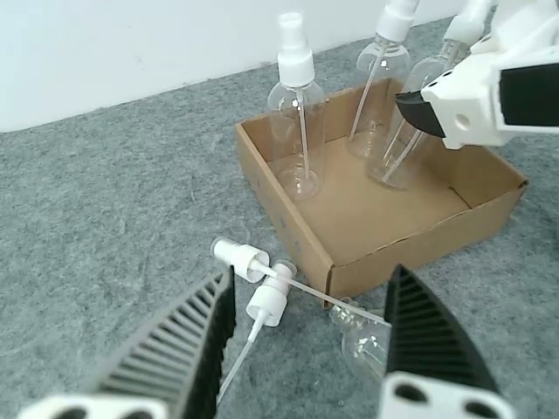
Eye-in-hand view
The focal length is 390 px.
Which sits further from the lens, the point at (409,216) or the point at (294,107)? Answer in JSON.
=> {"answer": "point at (409,216)"}
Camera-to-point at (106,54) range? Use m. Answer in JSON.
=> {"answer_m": 0.403}
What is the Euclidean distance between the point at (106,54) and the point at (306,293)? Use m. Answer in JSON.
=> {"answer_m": 0.322}
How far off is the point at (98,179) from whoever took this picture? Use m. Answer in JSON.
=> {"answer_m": 0.350}
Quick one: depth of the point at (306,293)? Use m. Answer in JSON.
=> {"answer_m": 0.264}
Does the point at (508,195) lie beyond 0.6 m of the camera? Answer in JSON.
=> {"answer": false}
